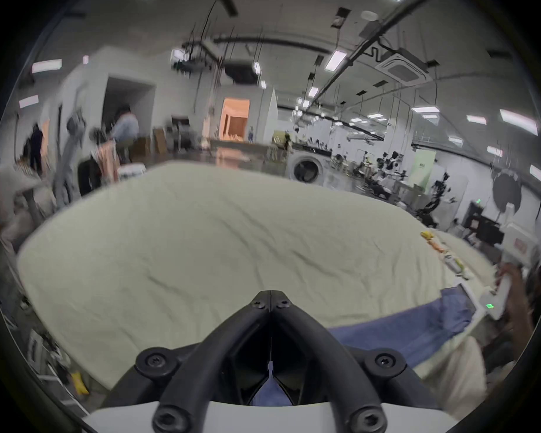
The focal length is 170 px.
From where this photo was taken, how far away is pixel (197, 126)? Use a full sentence.
The estimated depth of pixel (197, 126) from the camera is 5.51 metres.

Pixel (231, 85) and pixel (282, 196): which is further from the camera? Use a full sentence.
Of pixel (231, 85) and pixel (282, 196), the one farther from the camera is pixel (231, 85).

How far is it from pixel (196, 106) over to pixel (337, 296)? Tell me briefly.
Straight-line distance, pixel (196, 106) to pixel (337, 296): 7.23 metres.

What's the camera's distance to pixel (303, 154)? Use a full sentence.
Pixel (303, 154) sits 2.08 metres from the camera.

